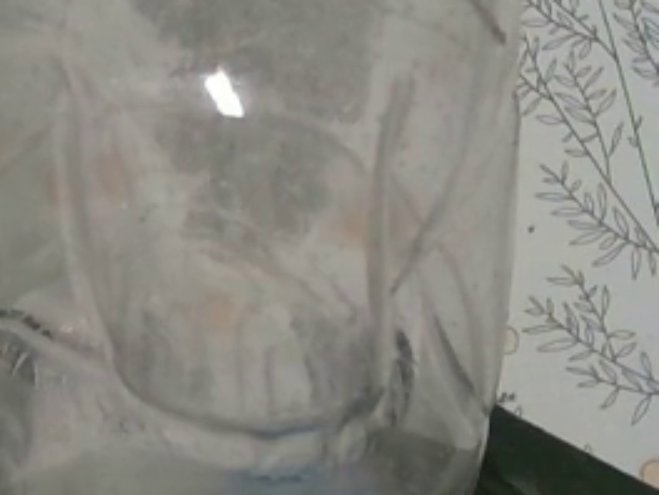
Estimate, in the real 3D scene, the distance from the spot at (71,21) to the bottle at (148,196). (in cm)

Measured point to point, the spot at (71,21) and the bottle at (148,196) are 6.6 cm apart.

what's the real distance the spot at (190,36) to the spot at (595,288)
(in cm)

distance from the spot at (190,36) to the spot at (595,288) is roughly 15.0 cm

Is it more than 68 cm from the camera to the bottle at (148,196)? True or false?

False

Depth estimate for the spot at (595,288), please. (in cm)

The camera is separated from the spot at (595,288) by 30.1 cm.

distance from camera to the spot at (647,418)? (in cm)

The camera depth at the spot at (647,418) is 30.0 cm.

